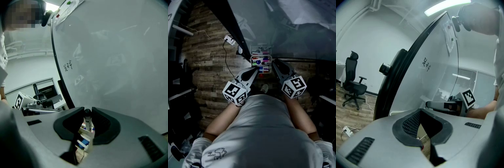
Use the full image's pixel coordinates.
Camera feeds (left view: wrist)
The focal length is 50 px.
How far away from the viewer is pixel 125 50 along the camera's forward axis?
2.31 inches

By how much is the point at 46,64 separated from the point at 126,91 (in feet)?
8.569

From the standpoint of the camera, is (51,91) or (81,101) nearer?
(81,101)

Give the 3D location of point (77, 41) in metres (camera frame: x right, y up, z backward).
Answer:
(-0.022, 0.117, -0.112)

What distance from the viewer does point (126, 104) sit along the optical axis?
7.9 cm

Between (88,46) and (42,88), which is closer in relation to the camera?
(88,46)

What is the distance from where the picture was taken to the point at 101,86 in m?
0.107

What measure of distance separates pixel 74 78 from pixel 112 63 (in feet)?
0.383

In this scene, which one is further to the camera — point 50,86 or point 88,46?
point 50,86

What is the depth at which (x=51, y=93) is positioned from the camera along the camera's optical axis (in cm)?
195.2

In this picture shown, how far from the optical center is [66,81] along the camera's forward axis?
0.190 m

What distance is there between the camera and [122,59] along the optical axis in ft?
0.217

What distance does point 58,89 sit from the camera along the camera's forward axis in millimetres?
2035

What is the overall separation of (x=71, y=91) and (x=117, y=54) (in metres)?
0.182

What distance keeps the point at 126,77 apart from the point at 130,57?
3.5 cm

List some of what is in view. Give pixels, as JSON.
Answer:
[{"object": "black-capped marker", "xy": [88, 122]}, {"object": "tray", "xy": [83, 140]}]

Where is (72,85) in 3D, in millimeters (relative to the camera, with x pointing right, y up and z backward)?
(-40, -5, -174)

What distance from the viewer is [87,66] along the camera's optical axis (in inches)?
4.54
